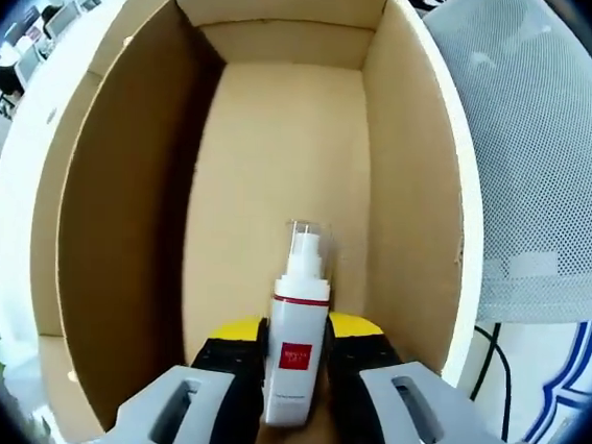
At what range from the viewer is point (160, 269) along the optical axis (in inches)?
5.15

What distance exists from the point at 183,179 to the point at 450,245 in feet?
0.537

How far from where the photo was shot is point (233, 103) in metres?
0.154

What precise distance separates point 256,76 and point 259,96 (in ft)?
0.081

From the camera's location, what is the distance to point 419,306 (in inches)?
3.02

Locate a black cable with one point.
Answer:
(491, 338)

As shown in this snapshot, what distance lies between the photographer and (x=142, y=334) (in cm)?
10.4

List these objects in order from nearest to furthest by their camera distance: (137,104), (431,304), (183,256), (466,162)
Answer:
(431,304) < (137,104) < (183,256) < (466,162)

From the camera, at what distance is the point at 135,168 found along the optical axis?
0.330 ft

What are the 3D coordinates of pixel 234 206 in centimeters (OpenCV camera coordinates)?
(-4.2, -1.0, 14.6)

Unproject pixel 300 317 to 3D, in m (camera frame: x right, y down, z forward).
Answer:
(0.002, 0.046, 0.100)

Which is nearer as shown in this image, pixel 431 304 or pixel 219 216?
pixel 431 304

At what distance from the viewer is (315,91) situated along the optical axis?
6.30 inches

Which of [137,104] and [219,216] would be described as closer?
[137,104]

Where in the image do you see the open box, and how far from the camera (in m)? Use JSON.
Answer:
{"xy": [122, 231], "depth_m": 0.095}

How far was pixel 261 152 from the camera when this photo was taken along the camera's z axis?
15.1 cm

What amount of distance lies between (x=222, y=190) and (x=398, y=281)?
12.4 centimetres

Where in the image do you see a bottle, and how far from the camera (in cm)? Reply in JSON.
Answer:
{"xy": [297, 356], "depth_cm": 9.4}

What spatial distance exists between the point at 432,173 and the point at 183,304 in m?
0.168

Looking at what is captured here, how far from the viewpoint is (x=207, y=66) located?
152 mm
